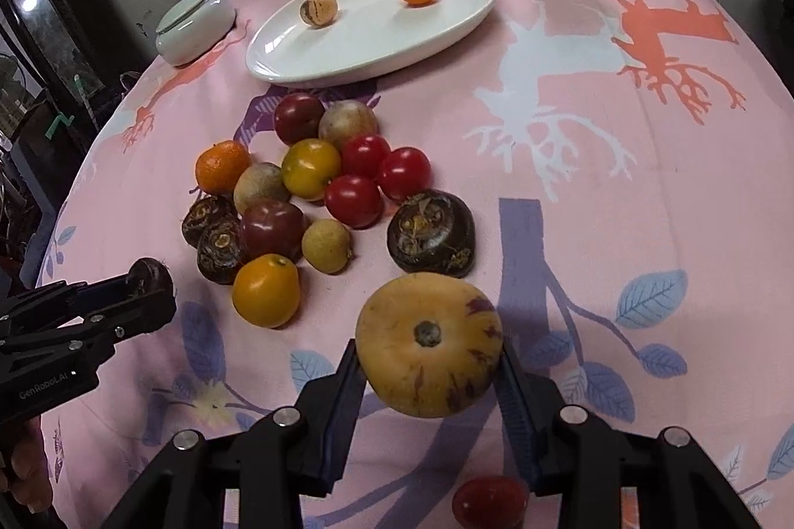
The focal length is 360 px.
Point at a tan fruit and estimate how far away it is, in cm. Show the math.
Position in the image: (324, 243)
Opposite edges: (313, 266), (341, 224)
Size in the image = sqrt((341 - 313)^2 + (266 - 224)^2) = 50 px
True size ≈ 2.7 cm
Depth = focal length * true size / size in the image = 360 * 2.7 / 50 = 19.4 cm
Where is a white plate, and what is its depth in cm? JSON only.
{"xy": [376, 35], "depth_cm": 29.5}
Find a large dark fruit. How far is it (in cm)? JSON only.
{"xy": [272, 225], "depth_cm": 18.6}
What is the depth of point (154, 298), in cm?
14.6
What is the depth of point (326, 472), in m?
0.063
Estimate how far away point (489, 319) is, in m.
0.105
